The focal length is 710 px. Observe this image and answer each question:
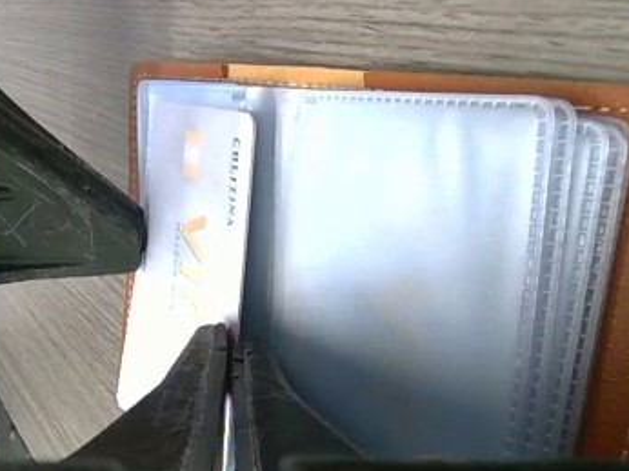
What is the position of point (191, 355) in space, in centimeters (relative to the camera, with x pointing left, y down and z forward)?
(2.2, 2.1, 12.3)

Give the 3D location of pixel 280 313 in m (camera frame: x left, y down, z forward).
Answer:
(0.007, 0.015, 0.140)

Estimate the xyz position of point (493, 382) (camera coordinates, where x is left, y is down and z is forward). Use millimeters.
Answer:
(-25, 21, 102)

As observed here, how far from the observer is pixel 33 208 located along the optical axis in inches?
6.65

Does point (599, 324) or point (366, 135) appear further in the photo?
point (366, 135)

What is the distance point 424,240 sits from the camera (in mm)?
110

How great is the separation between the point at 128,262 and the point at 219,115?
0.051m

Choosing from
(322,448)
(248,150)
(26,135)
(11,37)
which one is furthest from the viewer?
(11,37)

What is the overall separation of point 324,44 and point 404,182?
0.128ft

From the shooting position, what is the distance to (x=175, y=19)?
0.184m

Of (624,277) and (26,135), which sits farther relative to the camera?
(26,135)

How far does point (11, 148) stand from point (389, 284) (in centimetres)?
9.9

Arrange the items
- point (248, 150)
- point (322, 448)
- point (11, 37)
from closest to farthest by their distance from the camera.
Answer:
point (322, 448), point (248, 150), point (11, 37)

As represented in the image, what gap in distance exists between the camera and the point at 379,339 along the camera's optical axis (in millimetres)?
119

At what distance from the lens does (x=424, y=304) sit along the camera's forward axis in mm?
111

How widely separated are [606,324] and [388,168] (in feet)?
0.133

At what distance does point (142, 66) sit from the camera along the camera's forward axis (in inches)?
7.84

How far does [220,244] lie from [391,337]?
4.9cm

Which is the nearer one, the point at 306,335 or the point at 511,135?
the point at 511,135

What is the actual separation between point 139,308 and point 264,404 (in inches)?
3.65

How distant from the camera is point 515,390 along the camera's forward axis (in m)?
0.100

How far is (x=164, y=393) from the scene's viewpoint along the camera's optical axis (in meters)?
0.102

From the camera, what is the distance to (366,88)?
12.6 cm
